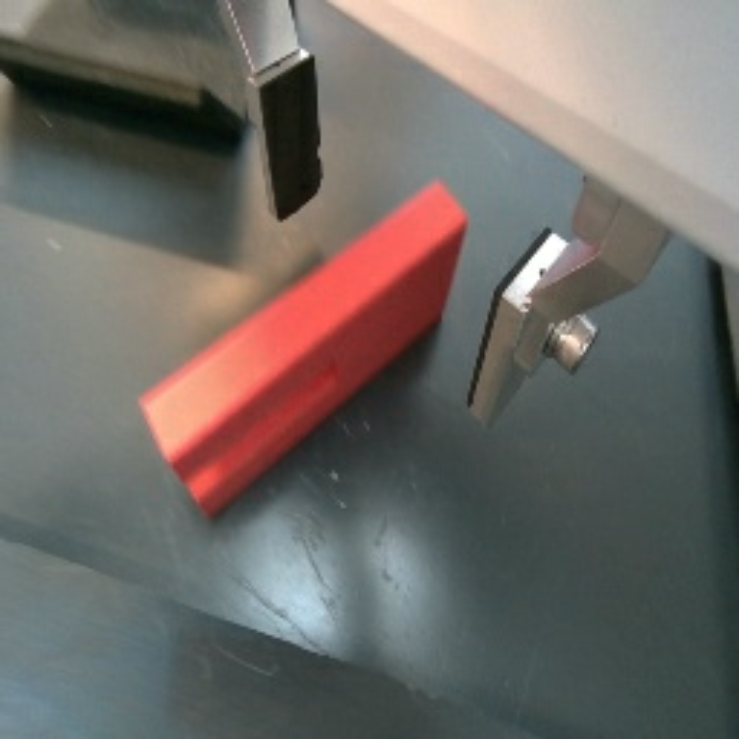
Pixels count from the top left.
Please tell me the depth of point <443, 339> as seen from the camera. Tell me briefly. From where the picture was taken, point <443, 339> is about 6.7 inches away.
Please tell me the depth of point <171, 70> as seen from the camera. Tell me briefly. From where the picture was taken, point <171, 70> is about 8.3 inches away.
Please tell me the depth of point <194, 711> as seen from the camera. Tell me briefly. From where the picture was taken, point <194, 711> is about 4.0 inches away.
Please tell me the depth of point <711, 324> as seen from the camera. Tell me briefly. From where the picture was taken, point <711, 324> is about 6.9 inches away.
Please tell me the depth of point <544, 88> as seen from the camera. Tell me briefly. From where the picture was taken, point <544, 88> is about 2.6 inches away.
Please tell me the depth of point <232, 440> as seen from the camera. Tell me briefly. From where the picture was taken, point <232, 440> is about 4.8 inches away.
